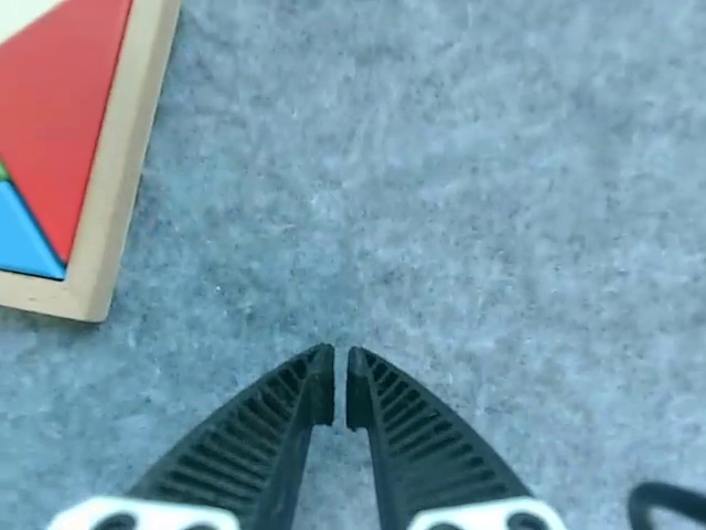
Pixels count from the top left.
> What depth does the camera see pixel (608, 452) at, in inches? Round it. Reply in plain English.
Pixel (608, 452) lies at roughly 5 in from the camera.
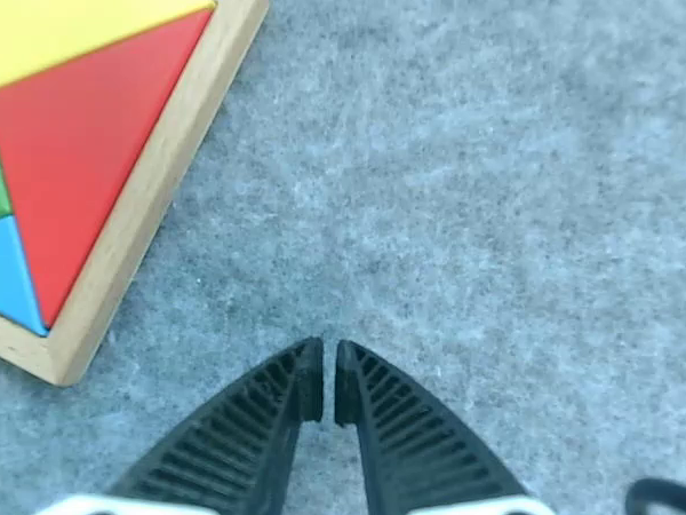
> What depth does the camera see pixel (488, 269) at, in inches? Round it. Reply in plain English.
Pixel (488, 269) lies at roughly 5 in from the camera.
